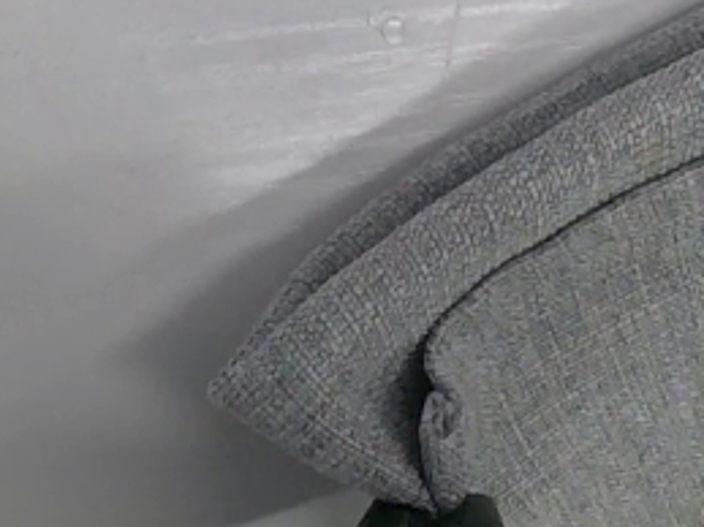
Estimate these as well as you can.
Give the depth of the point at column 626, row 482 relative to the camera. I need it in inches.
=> about 6.4 in
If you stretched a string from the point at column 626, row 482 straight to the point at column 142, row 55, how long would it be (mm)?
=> about 95 mm
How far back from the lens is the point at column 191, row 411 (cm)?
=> about 13.8 cm
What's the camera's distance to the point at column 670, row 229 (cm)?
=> about 14.6 cm
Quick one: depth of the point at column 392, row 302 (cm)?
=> about 13.4 cm
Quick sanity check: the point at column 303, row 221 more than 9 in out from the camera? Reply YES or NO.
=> NO
